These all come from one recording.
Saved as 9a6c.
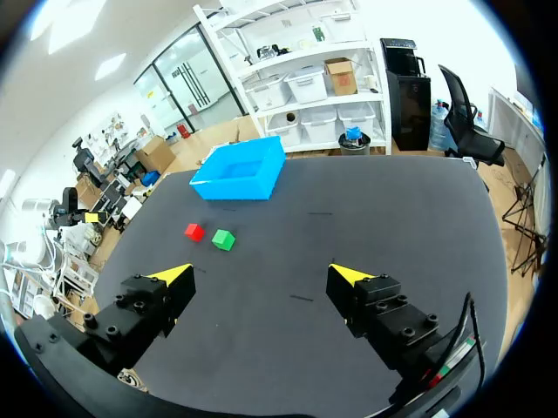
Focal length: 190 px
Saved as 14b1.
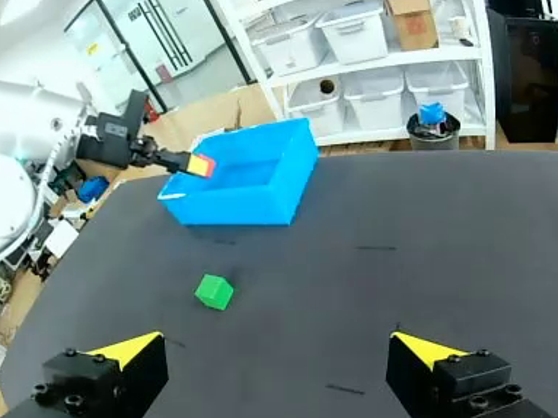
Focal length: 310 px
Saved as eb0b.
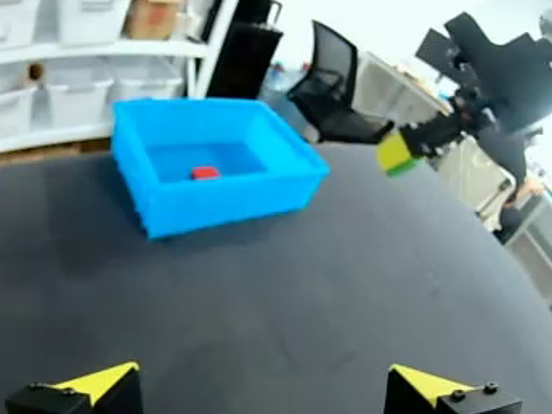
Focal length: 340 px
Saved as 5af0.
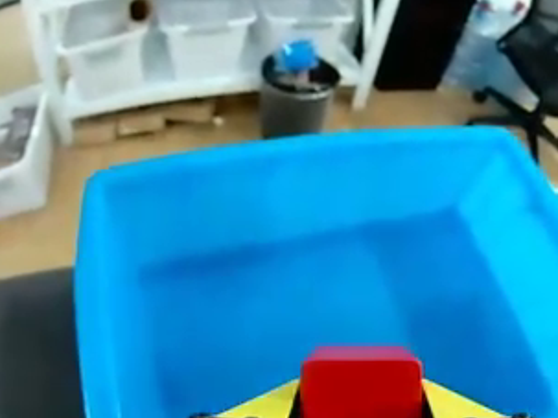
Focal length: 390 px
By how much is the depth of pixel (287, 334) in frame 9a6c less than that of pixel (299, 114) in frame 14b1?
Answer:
139.9 centimeters
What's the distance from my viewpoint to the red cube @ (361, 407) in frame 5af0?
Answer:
Roughly 9.1 centimeters
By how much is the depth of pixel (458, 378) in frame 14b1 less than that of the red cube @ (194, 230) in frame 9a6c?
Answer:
34.4 centimeters
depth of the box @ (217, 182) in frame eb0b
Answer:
Roughly 32.0 centimeters
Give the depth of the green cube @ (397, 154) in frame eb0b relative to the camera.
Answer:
Roughly 25.4 centimeters
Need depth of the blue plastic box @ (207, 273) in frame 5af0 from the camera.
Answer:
Roughly 20.3 centimeters
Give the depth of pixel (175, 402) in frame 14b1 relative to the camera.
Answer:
Roughly 28.4 centimeters
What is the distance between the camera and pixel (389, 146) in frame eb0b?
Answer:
Roughly 25.8 centimeters
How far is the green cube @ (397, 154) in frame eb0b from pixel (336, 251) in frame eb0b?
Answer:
Roughly 19.9 centimeters
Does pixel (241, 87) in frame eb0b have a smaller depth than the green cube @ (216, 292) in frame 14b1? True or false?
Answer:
False
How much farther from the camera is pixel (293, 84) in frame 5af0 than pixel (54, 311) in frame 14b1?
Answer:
63.0 centimeters
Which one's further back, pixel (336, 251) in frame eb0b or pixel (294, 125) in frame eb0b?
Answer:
Pixel (294, 125) in frame eb0b
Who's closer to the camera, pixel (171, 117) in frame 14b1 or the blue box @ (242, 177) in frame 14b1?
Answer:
The blue box @ (242, 177) in frame 14b1
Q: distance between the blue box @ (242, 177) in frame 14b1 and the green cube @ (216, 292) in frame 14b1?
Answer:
Roughly 25.9 centimeters
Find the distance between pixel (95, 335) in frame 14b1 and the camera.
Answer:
Roughly 41.2 centimeters
